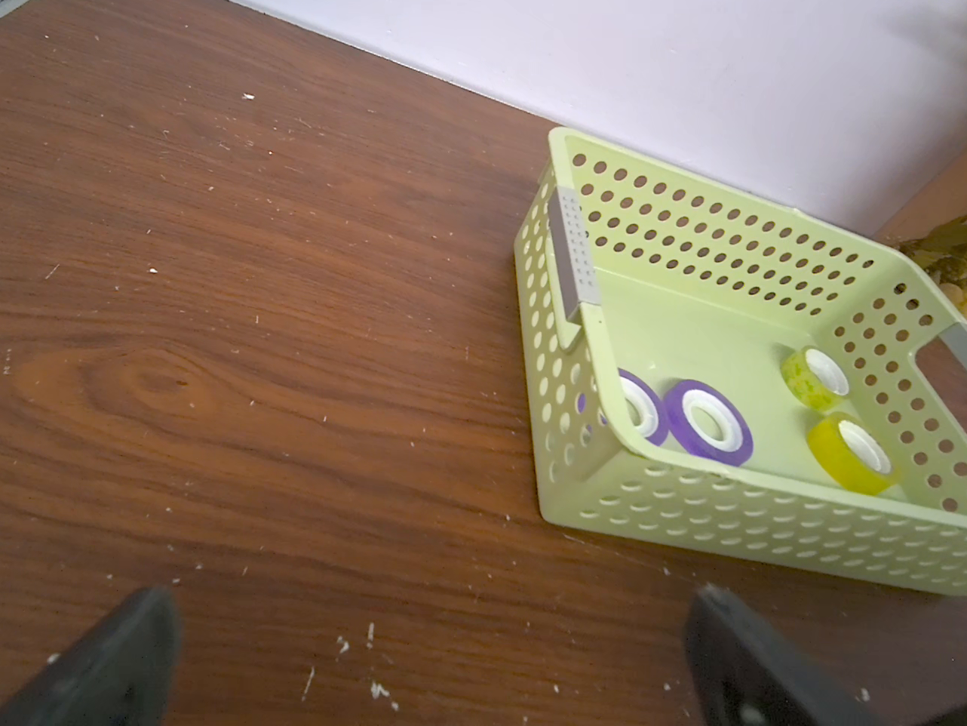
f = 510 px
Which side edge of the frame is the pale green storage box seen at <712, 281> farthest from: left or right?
left
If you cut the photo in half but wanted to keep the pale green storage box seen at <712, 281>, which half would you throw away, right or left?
left
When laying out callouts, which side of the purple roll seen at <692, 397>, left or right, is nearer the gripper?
left
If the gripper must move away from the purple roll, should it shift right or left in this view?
left
